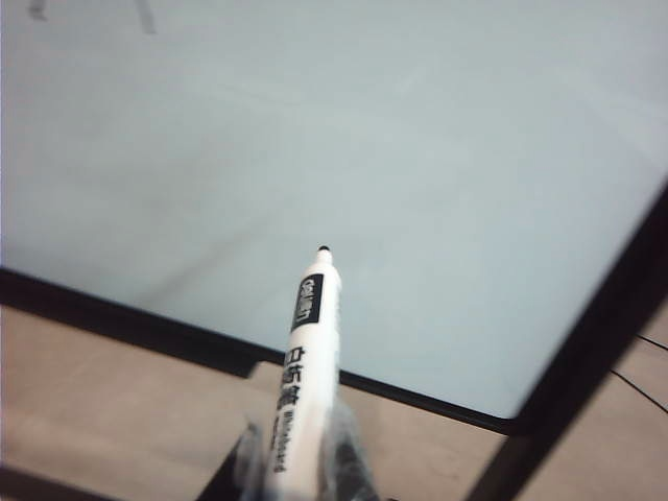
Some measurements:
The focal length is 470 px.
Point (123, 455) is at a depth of 1018 millimeters.
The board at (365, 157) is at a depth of 297 millimeters.
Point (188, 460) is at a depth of 1038 millimeters.
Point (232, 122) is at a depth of 304 millimeters.
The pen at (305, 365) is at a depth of 114 millimeters.
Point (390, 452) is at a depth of 1146 millimeters.
